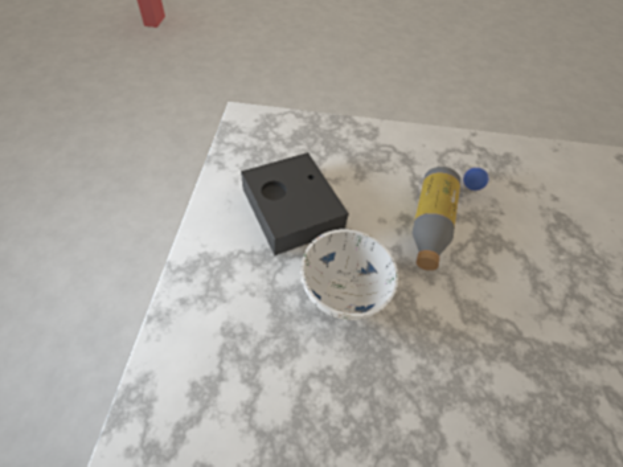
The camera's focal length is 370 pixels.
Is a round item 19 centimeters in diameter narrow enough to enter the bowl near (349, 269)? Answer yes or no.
no
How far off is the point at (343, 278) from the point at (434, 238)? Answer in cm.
14
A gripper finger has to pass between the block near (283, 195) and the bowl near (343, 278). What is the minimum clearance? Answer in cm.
3
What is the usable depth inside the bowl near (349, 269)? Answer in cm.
6
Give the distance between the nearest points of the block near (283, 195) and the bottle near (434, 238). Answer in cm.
10
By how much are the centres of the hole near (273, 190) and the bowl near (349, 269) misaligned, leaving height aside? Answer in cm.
17
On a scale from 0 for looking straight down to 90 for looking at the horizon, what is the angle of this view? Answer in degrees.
35
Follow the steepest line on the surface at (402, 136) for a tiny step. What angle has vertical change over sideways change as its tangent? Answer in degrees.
0
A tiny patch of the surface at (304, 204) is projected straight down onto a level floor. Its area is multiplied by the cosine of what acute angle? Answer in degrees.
0
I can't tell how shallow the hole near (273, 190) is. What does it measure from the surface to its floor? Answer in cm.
1
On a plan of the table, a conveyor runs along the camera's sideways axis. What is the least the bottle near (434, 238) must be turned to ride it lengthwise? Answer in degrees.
71
